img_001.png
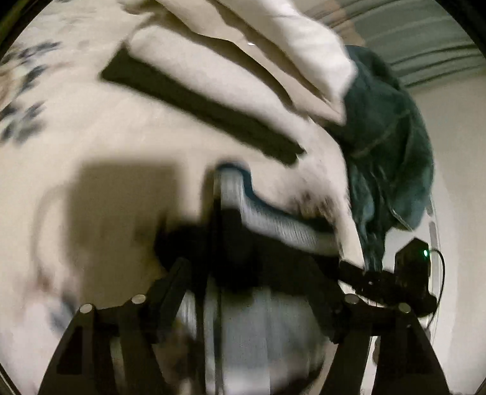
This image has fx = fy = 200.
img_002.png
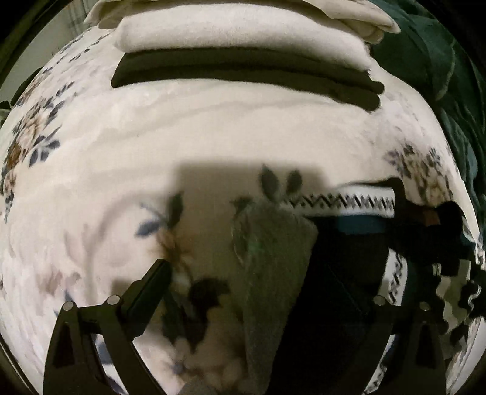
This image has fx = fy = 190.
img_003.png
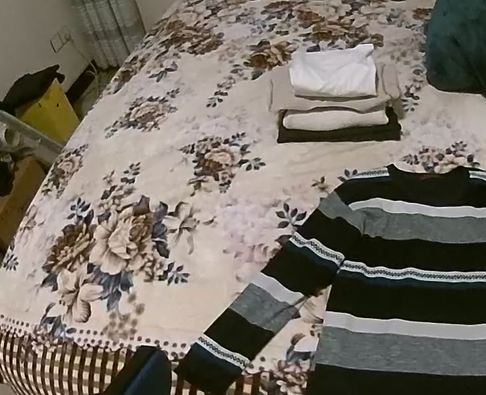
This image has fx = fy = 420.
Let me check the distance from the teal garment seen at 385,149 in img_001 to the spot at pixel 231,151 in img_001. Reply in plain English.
It comes to 56.0 cm.

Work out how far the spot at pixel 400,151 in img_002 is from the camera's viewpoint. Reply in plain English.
About 14.6 cm from the camera.

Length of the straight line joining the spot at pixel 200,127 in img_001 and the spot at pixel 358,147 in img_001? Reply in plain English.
Looks like 46.4 cm.

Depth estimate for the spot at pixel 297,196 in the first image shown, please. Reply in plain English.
It's 31.9 cm away.

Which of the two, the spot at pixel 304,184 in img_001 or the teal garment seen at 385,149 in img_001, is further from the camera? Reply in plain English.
The teal garment seen at 385,149 in img_001 is deeper.

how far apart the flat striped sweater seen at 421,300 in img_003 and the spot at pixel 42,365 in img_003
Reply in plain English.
Around 78.8 cm.

